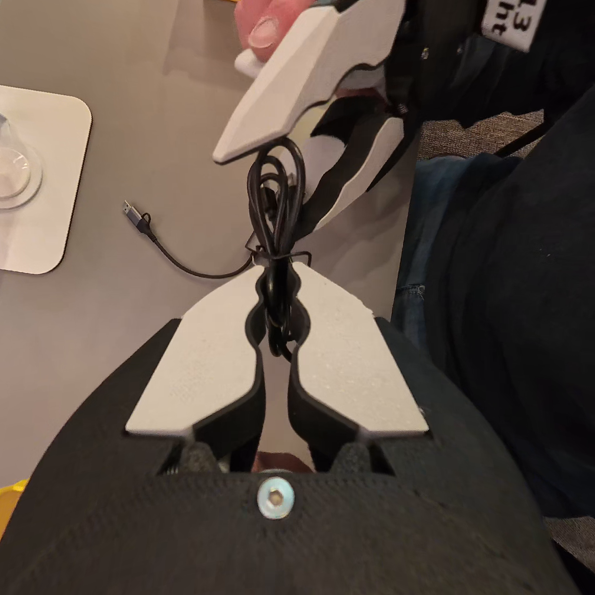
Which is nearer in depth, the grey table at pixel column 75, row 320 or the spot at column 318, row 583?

spot at column 318, row 583

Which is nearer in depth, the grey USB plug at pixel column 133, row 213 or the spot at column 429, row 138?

grey USB plug at pixel column 133, row 213

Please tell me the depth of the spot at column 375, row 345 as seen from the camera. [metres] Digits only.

0.09

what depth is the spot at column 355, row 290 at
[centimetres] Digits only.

37

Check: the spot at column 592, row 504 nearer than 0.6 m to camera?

yes

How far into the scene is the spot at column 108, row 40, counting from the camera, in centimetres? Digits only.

36

